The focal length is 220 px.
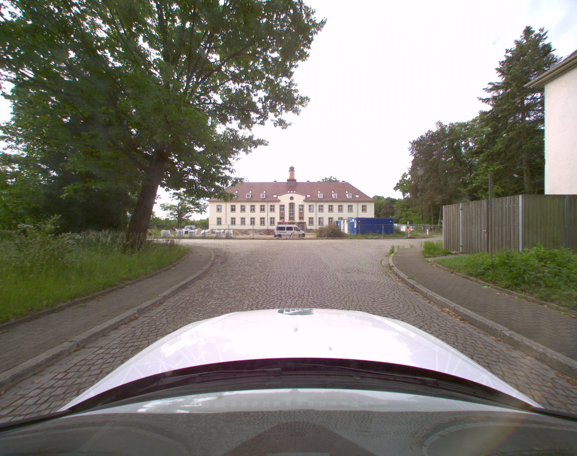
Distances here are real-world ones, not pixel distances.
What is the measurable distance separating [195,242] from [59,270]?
56.7 ft

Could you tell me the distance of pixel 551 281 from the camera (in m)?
4.31

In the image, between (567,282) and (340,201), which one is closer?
(567,282)

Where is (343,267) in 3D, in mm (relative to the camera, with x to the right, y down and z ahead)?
(1907, 1528, 8113)

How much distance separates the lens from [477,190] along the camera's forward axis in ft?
68.5

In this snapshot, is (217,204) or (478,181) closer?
(478,181)

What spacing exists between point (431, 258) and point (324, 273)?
5573mm

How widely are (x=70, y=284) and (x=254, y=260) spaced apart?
20.9ft

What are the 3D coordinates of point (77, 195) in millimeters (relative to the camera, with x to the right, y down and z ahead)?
(-10209, -1462, 10239)

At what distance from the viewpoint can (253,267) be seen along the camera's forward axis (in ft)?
28.5

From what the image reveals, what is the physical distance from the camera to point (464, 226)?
34.9 ft

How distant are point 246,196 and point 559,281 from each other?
65.6 meters

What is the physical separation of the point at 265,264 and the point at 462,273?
676 centimetres

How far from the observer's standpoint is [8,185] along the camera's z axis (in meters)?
14.9

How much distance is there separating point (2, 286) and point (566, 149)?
26.0 m

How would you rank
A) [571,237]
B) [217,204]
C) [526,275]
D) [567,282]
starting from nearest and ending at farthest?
1. [567,282]
2. [526,275]
3. [571,237]
4. [217,204]

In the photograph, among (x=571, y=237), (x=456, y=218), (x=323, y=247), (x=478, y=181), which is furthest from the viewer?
(x=478, y=181)

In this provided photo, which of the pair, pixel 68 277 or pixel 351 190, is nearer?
pixel 68 277

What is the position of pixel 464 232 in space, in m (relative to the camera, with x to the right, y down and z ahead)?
(8.48, 0.29, 10.65)

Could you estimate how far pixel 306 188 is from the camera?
6990 centimetres

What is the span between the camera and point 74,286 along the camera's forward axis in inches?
179

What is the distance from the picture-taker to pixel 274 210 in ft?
214

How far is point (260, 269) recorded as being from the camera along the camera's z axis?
8147 mm
